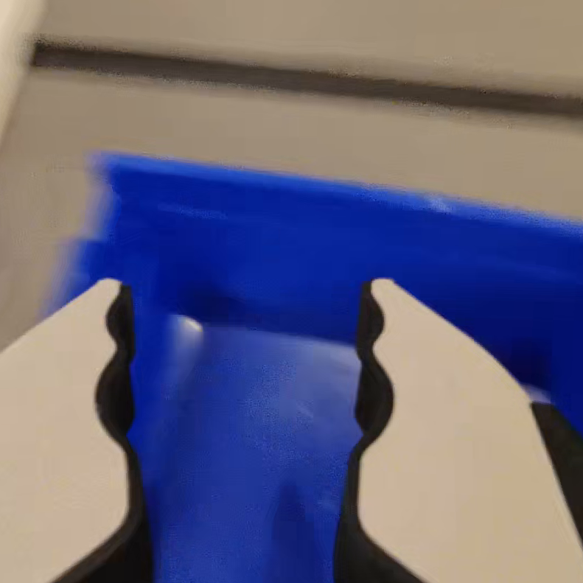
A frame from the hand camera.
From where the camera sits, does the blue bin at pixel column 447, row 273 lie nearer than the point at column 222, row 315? yes
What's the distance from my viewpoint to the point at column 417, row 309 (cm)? Maybe 11.6 centimetres.
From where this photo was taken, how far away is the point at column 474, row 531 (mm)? Maybe 71 millimetres.
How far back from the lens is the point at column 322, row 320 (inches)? 11.4 inches, roughly.
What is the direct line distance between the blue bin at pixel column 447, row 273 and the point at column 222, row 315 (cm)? Roughly 11.4 centimetres.
